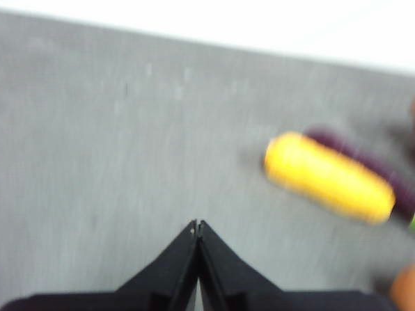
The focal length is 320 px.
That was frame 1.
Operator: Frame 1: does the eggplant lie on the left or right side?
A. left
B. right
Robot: B
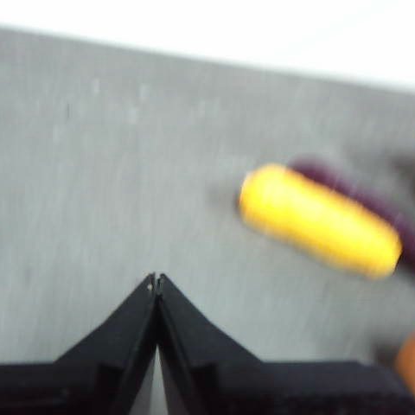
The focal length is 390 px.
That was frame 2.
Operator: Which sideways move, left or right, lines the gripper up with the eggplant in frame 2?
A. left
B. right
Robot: B
